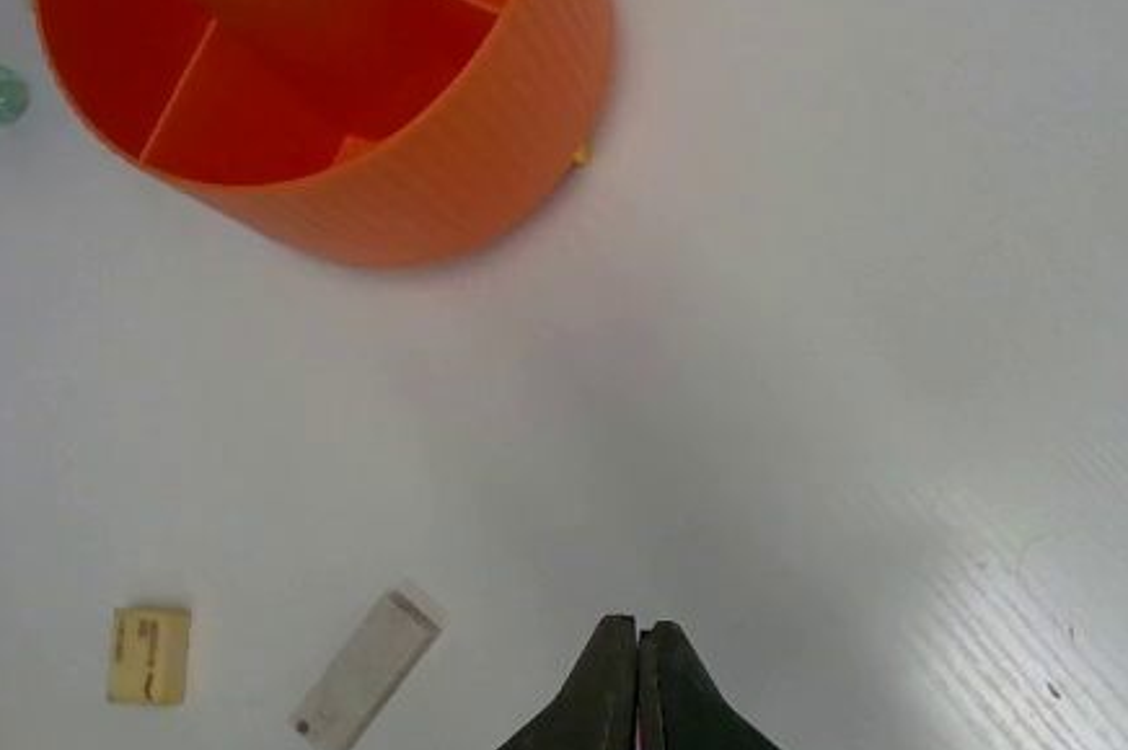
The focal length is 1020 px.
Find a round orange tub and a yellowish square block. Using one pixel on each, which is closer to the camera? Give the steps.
Round orange tub: at (373, 84), depth ≈ 29.1 cm
Yellowish square block: at (151, 637), depth ≈ 34.5 cm
Comparison: 29.1 < 34.5
Closer to the camera: round orange tub
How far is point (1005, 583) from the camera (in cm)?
29.6
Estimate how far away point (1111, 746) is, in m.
0.286
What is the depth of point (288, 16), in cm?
25.3
